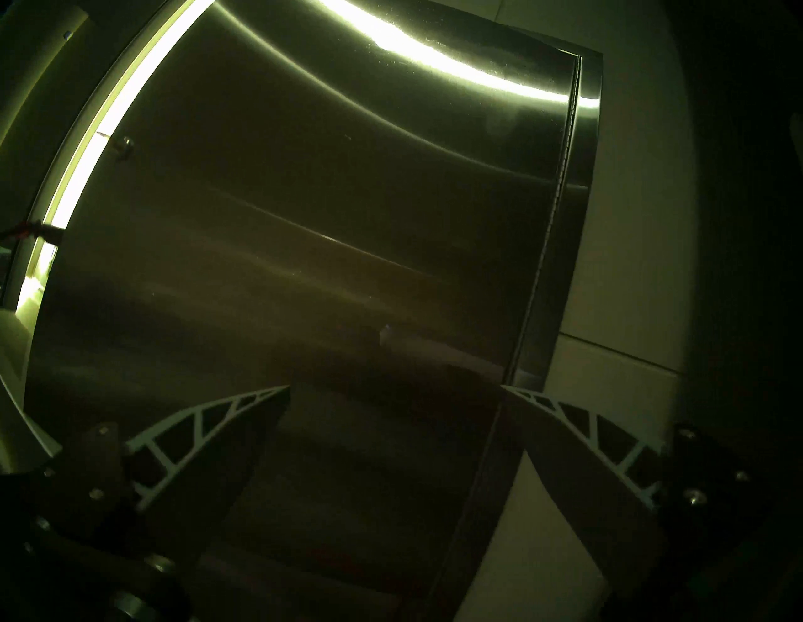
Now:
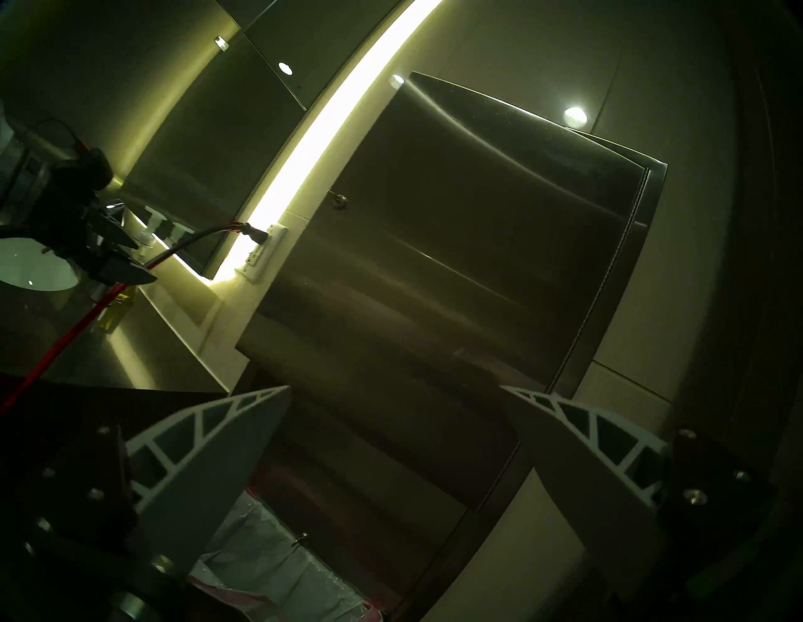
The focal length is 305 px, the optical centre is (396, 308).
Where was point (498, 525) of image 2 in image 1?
[462, 608]
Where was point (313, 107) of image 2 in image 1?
[125, 53]
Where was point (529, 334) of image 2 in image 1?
[455, 309]
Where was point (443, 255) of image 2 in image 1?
[293, 200]
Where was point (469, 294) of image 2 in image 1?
[347, 259]
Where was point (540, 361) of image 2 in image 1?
[481, 351]
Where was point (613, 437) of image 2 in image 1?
on the gripper
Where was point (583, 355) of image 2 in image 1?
[545, 329]
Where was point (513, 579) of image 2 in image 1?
out of view
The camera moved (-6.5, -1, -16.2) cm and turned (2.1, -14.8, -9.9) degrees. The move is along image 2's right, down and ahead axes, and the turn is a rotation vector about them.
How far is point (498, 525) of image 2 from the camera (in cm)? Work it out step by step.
Same point in image 1: (462, 608)
Lens distortion: too large to triangulate
Depth ~ 33.6 cm
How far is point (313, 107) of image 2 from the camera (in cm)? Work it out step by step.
Same point in image 1: (125, 53)
Lens distortion: too large to triangulate
Depth ~ 54.8 cm
